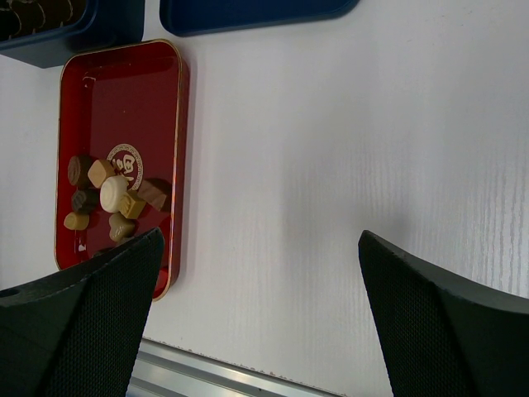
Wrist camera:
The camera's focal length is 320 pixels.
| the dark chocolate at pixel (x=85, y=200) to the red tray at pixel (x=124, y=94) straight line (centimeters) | 12 |
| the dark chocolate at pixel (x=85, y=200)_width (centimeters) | 3 |
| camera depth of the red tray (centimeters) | 33 |
